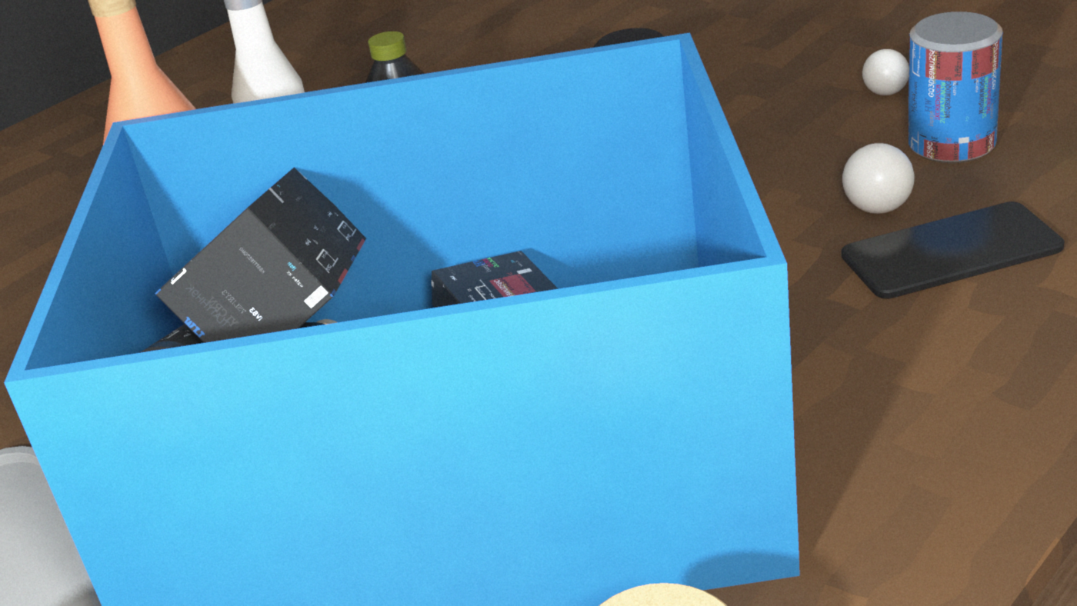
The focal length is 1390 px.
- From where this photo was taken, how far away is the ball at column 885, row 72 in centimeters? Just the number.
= 128.0
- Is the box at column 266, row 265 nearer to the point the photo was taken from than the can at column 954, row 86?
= yes
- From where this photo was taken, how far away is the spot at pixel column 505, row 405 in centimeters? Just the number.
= 73.4
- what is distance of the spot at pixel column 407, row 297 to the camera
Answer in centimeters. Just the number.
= 103.9
